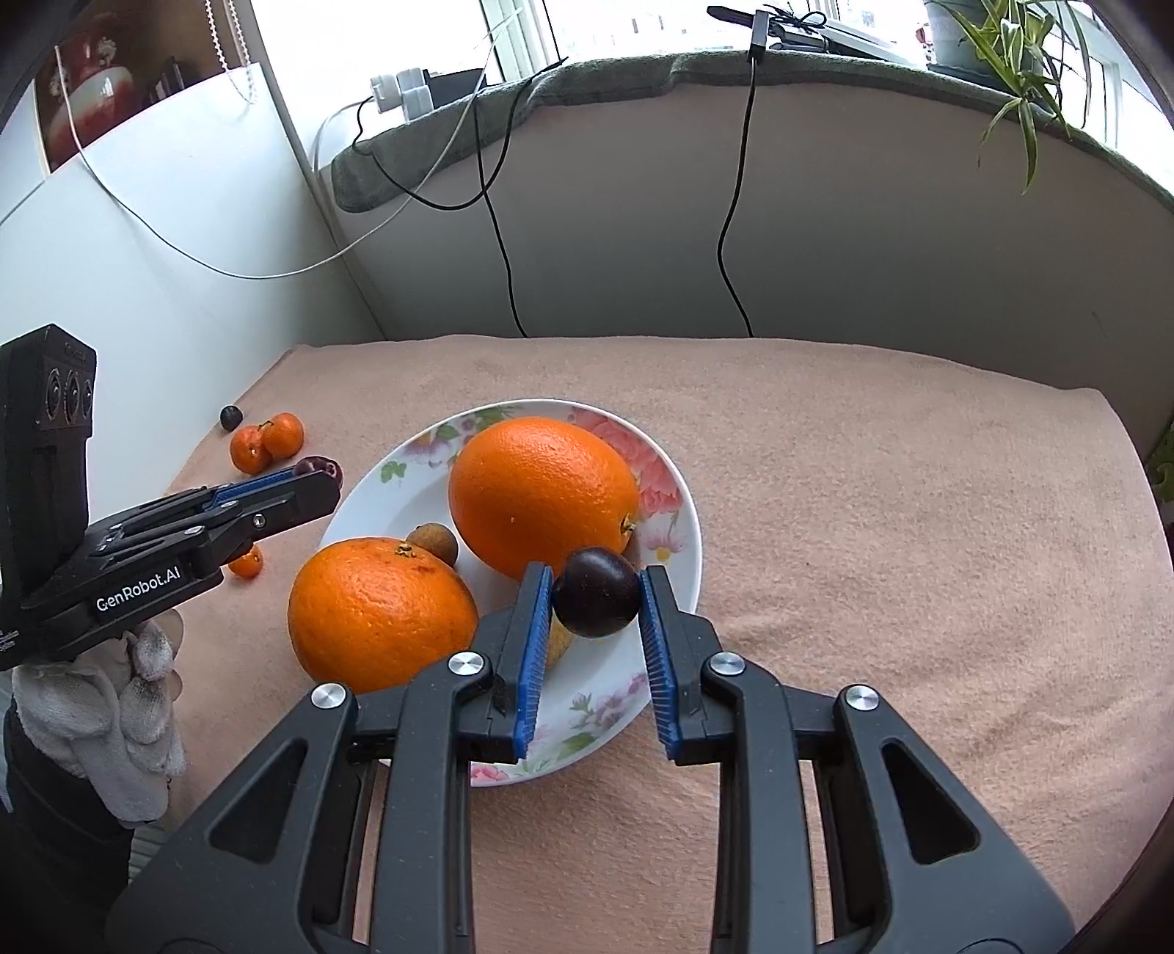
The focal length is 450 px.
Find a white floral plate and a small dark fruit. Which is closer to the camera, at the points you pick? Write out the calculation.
White floral plate: at (596, 687), depth ≈ 13.9 cm
Small dark fruit: at (596, 588), depth ≈ 10.9 cm
Comparison: 10.9 < 13.9
Closer to the camera: small dark fruit
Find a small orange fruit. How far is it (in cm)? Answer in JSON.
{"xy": [376, 607], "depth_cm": 12.5}
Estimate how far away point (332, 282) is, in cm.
50.6
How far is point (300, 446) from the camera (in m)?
0.315
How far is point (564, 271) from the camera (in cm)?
42.0
